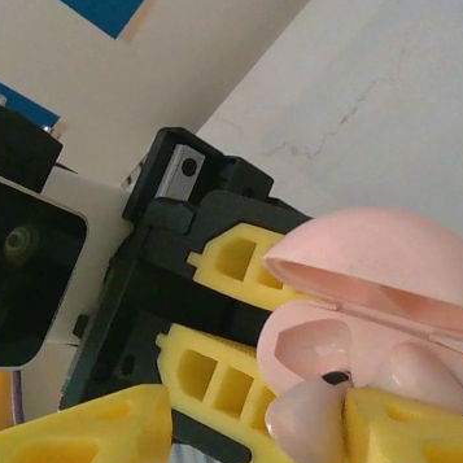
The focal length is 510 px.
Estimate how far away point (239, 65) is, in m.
0.67
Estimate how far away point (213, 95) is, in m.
0.69
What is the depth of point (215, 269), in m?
0.14
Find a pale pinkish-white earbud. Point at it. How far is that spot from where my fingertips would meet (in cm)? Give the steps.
Where the fingertips would meet: at (258, 409), depth: about 9.4 cm
Pale pinkish-white earbud: at (304, 418), depth: about 8.4 cm
Ahead = object depth - fingertip depth = 8.4 - 9.4 = -1.0 cm
Right of the fingertips: about 0.7 cm
Down from the fingertips: about -0.2 cm
Straight-line distance = sqrt(ahead^2 + right^2 + down^2) = sqrt((-1.0)^2 + 0.7^2 + (-0.2)^2) = 1.2 cm
